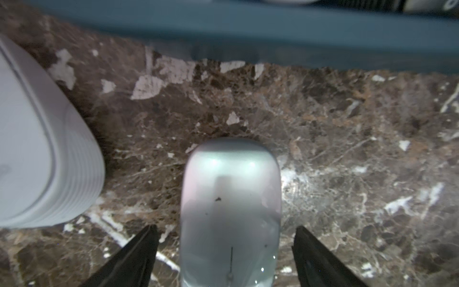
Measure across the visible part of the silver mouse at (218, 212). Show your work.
Actual size ~ 5.2 cm
Opposite edges: (181, 211), (281, 214)
Size in the image = sqrt((281 - 181)**2 + (214 - 211)**2) = 100 px
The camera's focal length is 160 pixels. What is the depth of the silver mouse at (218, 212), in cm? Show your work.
Distance from the camera = focal length * actual size / size in the image = 160 * 5.2 / 100 = 8.3 cm
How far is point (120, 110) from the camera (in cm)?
9.2
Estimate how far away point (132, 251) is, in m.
0.07
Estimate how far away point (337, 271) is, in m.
0.06
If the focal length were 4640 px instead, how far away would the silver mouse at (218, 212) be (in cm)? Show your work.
Distance from the camera = focal length * actual size / size in the image = 4640 * 5.2 / 100 = 241.3 cm
